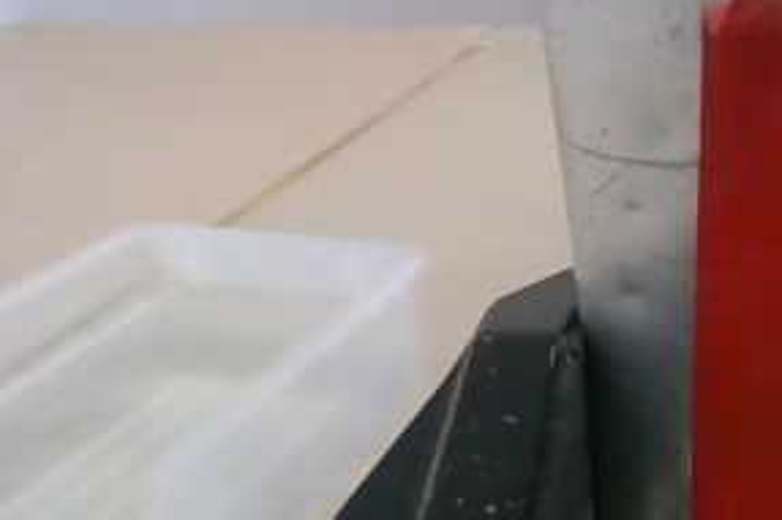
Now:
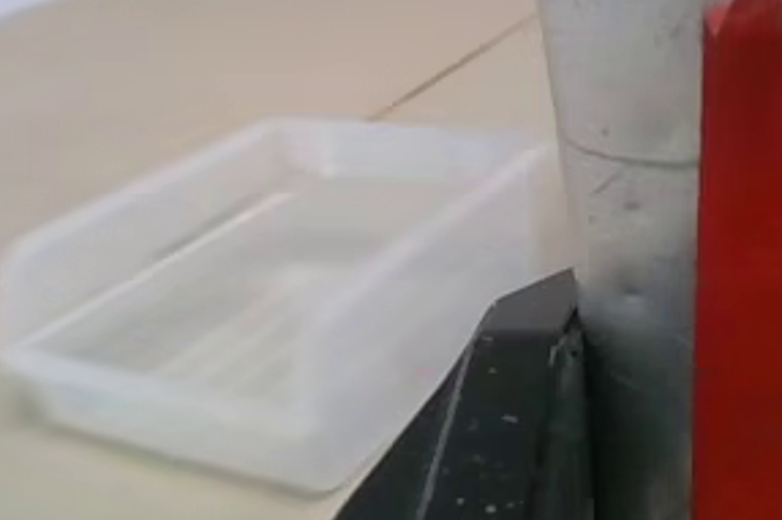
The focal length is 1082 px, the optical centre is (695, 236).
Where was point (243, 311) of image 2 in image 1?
[104, 430]
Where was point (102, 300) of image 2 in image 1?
out of view
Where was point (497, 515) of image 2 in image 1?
on the gripper
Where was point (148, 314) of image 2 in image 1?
out of view
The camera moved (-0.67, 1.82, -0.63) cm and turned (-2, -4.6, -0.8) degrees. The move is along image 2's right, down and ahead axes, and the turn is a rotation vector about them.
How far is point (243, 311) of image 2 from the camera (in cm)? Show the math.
Match in image 1: (104, 430)
Lens distortion: too large to triangulate
Depth ≈ 30.2 cm
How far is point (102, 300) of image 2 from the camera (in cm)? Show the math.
Match in image 1: out of view, so can't triangulate
Depth ≈ 28.1 cm
